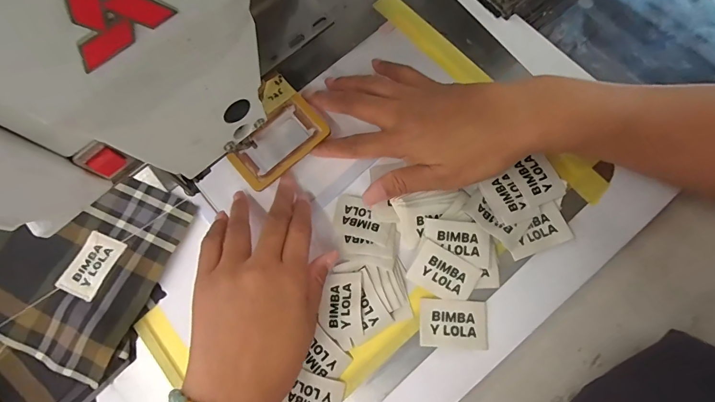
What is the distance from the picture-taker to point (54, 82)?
0.441 ft

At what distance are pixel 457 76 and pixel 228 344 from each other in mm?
283

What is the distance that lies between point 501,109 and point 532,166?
6.9cm

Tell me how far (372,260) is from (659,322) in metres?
0.232

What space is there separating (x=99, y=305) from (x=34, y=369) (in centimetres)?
6.2

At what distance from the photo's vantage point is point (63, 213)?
0.630 feet

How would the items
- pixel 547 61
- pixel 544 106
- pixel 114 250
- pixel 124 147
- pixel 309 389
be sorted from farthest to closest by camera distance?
1. pixel 547 61
2. pixel 114 250
3. pixel 309 389
4. pixel 544 106
5. pixel 124 147

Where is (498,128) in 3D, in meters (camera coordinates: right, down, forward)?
(0.094, -0.049, 0.252)

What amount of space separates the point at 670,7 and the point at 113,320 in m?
0.541

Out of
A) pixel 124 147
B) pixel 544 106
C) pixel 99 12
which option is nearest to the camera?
pixel 99 12

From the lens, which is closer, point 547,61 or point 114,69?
point 114,69

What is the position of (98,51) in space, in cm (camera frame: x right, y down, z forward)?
(-9.2, -5.3, 13.5)

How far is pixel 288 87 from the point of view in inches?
12.75

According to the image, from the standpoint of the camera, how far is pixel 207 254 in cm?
26.1

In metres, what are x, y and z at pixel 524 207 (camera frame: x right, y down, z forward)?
(0.127, 0.005, 0.288)

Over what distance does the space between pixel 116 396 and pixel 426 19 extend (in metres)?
0.412

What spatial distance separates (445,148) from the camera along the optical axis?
0.264m

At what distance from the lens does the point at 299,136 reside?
13.38 inches

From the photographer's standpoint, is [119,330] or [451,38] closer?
[119,330]

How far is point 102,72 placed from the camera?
0.141m

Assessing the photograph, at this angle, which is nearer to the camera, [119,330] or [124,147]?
[124,147]

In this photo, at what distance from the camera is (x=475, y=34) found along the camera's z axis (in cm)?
35.1

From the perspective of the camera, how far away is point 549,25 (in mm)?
349
